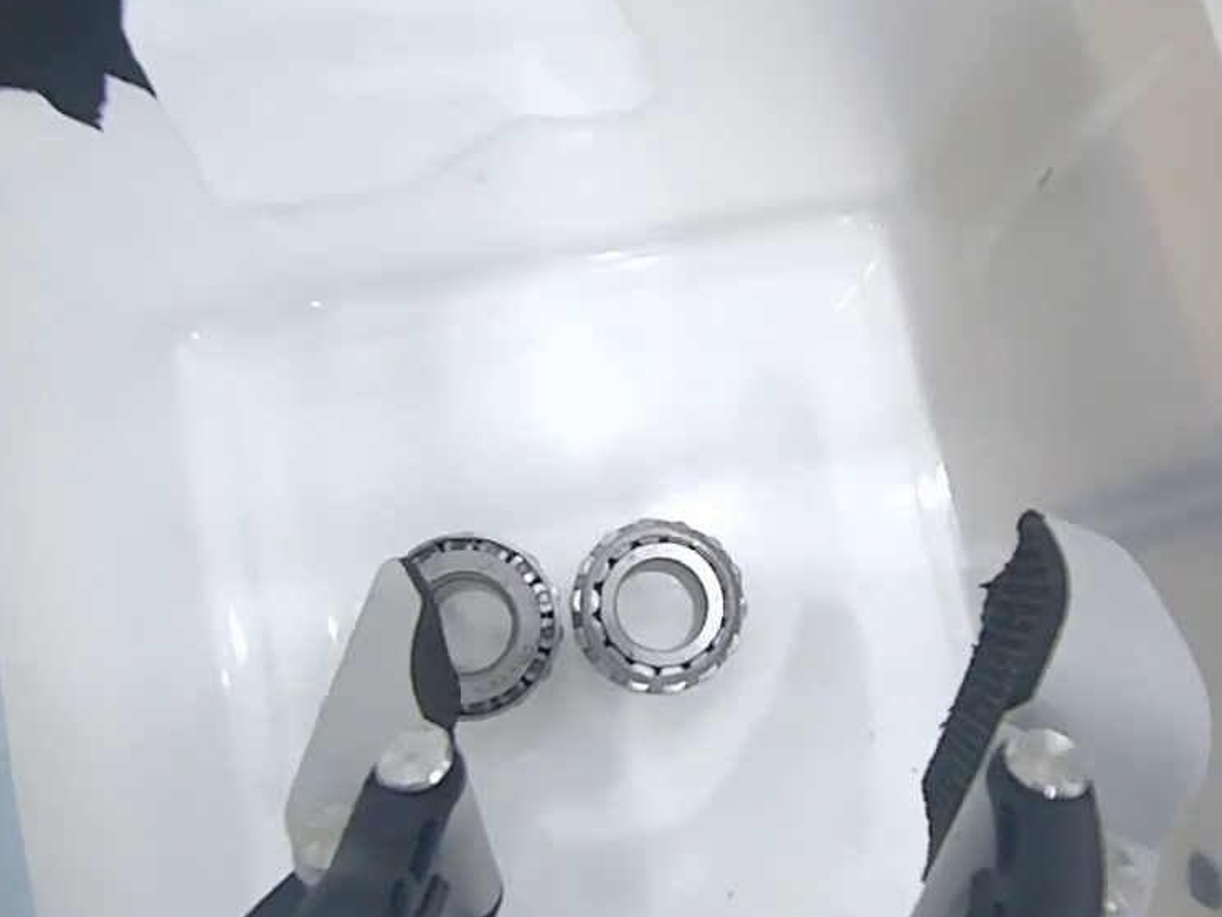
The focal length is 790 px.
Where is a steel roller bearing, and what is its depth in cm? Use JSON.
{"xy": [654, 598], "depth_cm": 17.5}
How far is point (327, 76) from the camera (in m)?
0.117
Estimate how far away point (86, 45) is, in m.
0.100
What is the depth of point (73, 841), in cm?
16.0
